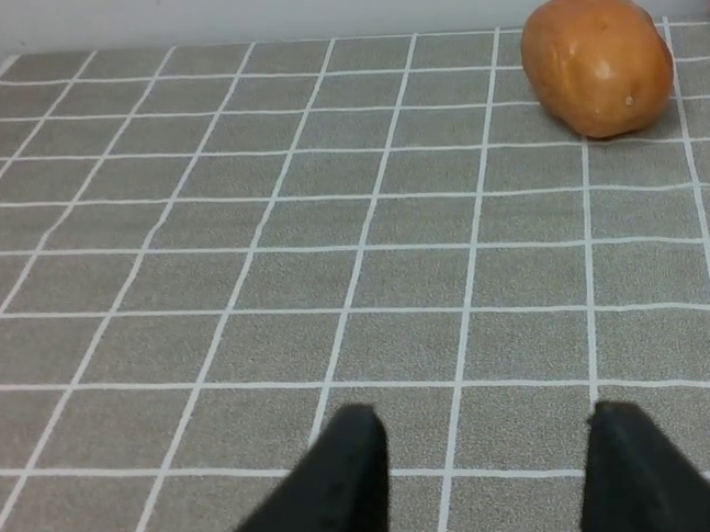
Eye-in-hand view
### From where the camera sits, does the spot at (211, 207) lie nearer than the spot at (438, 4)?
Yes

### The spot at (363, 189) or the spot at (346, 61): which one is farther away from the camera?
The spot at (346, 61)

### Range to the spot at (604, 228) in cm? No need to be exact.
39 centimetres

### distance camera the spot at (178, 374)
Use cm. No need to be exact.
36 centimetres

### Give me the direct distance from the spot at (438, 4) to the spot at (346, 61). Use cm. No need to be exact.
7 centimetres

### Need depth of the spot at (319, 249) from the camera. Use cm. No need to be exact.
40 centimetres

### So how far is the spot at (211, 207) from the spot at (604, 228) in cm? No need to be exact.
17 centimetres

